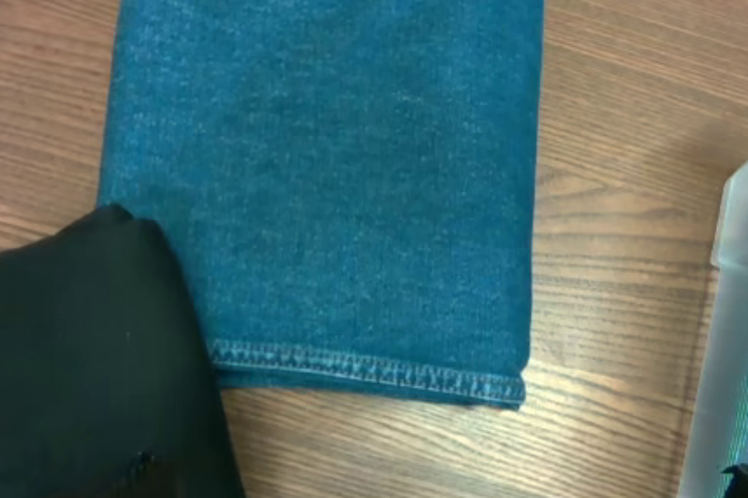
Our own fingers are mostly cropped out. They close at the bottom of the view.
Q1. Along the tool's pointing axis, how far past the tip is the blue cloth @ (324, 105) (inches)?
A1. That'd be 9.0 inches.

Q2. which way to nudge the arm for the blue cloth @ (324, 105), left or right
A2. Left.

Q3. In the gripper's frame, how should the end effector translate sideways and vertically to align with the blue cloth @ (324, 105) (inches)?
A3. To center the blue cloth @ (324, 105) on the tool axis, the gripper moves 2.5 inches to the left and 1.1 inches up.

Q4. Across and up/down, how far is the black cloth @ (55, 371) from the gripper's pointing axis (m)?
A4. You'd move 0.161 metres to the left and 0.062 metres down.

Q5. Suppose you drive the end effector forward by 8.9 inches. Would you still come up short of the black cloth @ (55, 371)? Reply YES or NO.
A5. NO

